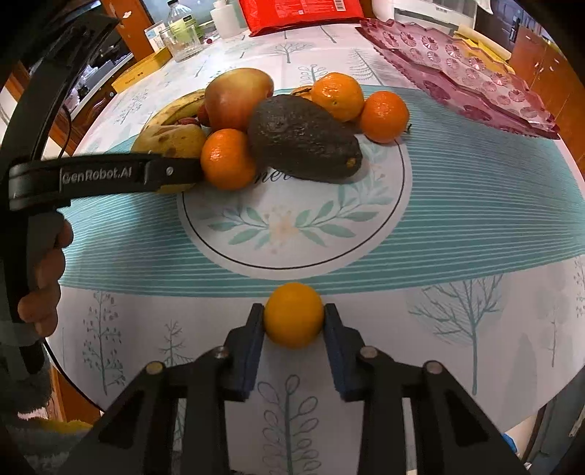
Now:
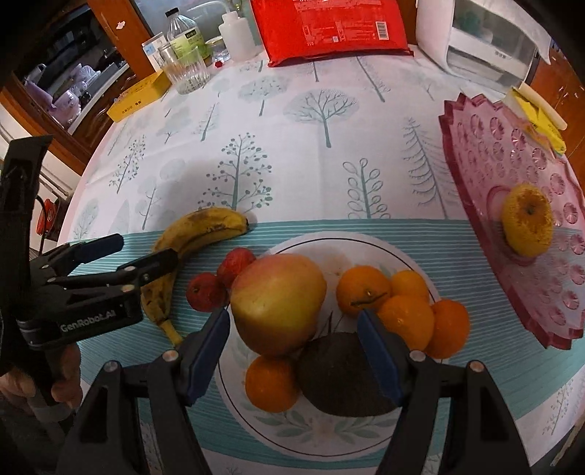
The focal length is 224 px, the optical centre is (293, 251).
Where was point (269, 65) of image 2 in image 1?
[250, 35]
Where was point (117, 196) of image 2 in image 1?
[121, 124]
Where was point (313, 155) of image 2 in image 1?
[276, 67]
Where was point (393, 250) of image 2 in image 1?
hidden
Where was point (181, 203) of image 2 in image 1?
hidden
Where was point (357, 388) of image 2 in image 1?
[298, 115]
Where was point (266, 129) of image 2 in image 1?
[244, 62]
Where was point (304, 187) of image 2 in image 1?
hidden
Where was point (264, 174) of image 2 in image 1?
hidden
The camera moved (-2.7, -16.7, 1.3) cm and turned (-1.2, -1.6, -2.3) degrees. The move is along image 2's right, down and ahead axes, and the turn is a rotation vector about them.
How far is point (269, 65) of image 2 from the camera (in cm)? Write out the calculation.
Same point in image 1: (250, 35)
Lens distortion: too large to triangulate
Estimated depth ≈ 30.4 cm
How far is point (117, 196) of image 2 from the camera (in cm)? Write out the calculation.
Same point in image 1: (121, 124)
Lens distortion: too large to triangulate
Estimated depth ≈ 26.5 cm
